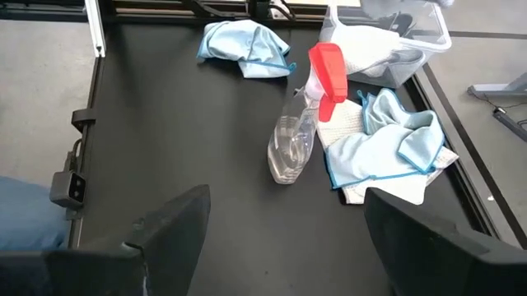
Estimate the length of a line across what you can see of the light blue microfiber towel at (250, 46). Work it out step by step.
Real span ≈ 10.6 cm
Edges: (241, 68), (260, 24)
Apparent span = sqrt((260 - 241)^2 + (68 - 24)^2) = 48 px
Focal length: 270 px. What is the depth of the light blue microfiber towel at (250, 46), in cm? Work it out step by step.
Distance from the camera = focal length * real span / apparent span = 270 * 10.6 / 48 = 59.6 cm
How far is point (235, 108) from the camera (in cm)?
56.5
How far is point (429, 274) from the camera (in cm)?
7.1
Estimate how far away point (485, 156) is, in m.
1.72
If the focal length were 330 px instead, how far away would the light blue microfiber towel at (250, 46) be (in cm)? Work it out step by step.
Distance from the camera = focal length * real span / apparent span = 330 * 10.6 / 48 = 72.9 cm
